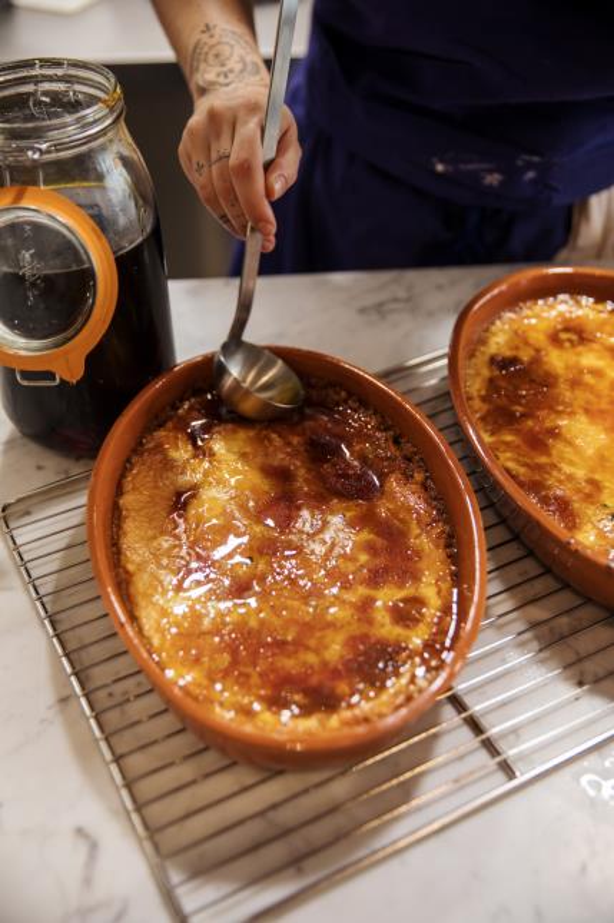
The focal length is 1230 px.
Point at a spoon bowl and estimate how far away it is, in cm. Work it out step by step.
Location: (255, 381)
Opposite edges: (216, 357), (298, 407)
Apparent size = √((298 − 216)² + (407 − 357)²) = 96 px
Physical size ≈ 6.0 cm
Depth = focal length × physical size / apparent size = 1230 × 6.0 / 96 = 76.9 cm
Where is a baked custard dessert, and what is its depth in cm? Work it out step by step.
Location: (286, 561)
Opposite edges: (140, 441), (430, 681)
Apparent size = √((430 − 140)² + (681 − 441)²) = 376 px
Physical size ≈ 21.3 cm
Depth = focal length × physical size / apparent size = 1230 × 21.3 / 376 = 69.7 cm
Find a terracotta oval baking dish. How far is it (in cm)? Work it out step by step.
Location: (445, 488)
Opposite edges: (165, 374), (402, 729)
Apparent size = √((402 − 165)² + (729 − 374)²) = 427 px
Physical size ≈ 23.8 cm
Depth = focal length × physical size / apparent size = 1230 × 23.8 / 427 = 68.6 cm
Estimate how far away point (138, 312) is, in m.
0.732
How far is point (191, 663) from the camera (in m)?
0.645
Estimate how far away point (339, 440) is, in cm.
76.9
